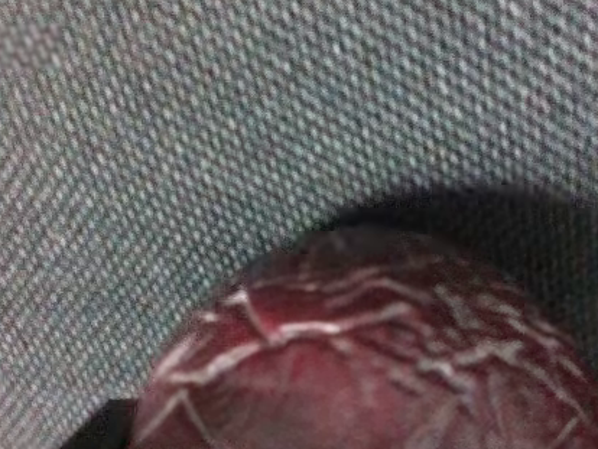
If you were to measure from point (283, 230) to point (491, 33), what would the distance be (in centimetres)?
3.9

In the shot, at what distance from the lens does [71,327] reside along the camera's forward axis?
0.454ft

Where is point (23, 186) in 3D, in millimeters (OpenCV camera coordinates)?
(-38, -5, 125)

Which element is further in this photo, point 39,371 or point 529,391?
point 39,371

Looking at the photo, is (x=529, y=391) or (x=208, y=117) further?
(x=208, y=117)

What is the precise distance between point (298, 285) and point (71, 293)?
0.179 feet

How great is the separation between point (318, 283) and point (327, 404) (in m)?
0.01

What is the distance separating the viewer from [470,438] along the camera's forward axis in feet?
0.27

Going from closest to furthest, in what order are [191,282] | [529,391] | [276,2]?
1. [529,391]
2. [276,2]
3. [191,282]

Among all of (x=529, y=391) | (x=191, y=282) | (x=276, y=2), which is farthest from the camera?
(x=191, y=282)

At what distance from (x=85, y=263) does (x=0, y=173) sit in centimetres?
1.7

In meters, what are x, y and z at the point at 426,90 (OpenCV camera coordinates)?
(0.016, -0.017, 0.109)

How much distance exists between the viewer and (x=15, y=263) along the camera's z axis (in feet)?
0.44

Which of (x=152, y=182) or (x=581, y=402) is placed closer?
(x=581, y=402)

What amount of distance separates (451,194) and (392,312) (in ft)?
0.11

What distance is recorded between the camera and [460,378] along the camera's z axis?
3.29 inches

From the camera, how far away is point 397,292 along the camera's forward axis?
8.9 cm

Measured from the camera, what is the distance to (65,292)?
13.5cm

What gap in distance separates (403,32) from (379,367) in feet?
0.14

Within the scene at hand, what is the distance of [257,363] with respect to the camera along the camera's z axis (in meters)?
0.09

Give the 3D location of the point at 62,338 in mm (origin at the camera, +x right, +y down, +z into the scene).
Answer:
(-37, 18, 140)

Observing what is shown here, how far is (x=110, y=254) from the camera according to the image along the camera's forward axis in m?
0.13

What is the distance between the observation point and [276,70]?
110 millimetres
